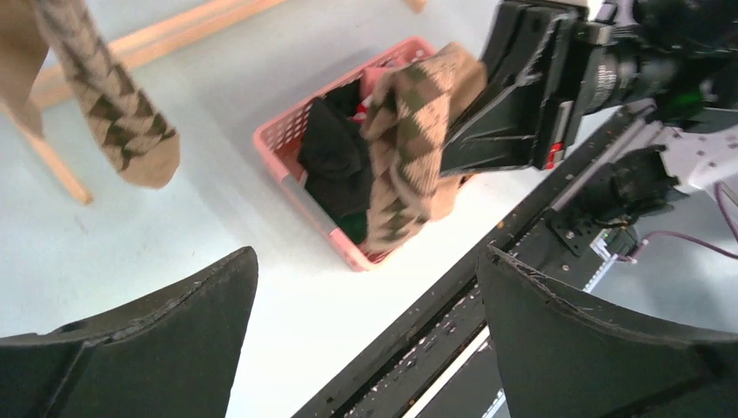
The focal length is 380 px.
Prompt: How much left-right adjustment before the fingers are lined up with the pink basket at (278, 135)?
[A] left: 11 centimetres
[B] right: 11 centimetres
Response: A

